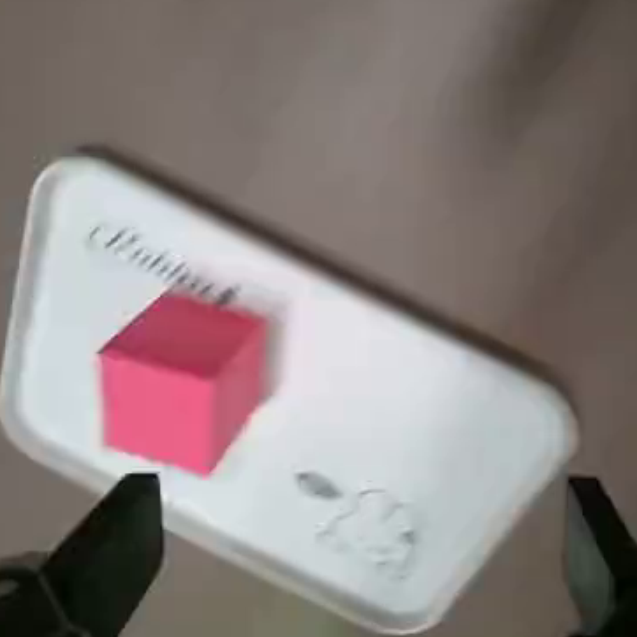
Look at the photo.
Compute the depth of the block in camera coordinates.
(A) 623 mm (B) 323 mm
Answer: (B)
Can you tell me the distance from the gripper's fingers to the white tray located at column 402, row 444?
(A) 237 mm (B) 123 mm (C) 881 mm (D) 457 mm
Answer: (A)
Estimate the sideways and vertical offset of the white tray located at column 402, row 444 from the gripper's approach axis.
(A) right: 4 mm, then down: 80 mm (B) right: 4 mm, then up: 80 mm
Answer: (A)
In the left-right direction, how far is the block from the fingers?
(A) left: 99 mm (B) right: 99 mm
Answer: (A)
